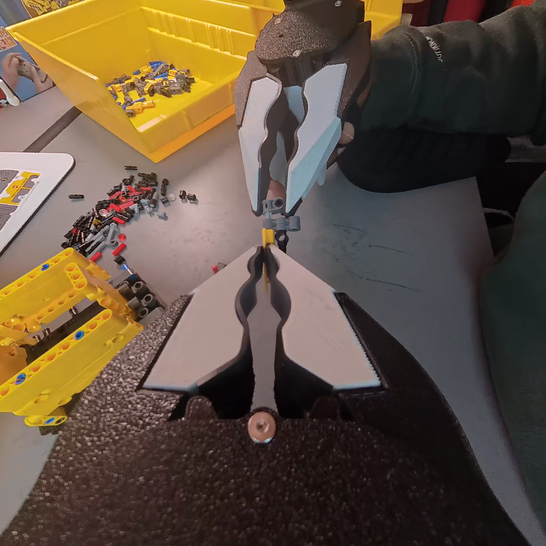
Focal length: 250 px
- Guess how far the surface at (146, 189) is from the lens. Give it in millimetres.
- 294 mm.
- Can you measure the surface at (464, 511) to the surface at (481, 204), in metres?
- 0.294 m.
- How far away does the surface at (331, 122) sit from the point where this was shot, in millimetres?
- 146 mm.
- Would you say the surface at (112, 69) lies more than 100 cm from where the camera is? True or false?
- False.
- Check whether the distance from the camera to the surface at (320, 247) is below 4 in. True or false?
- False.
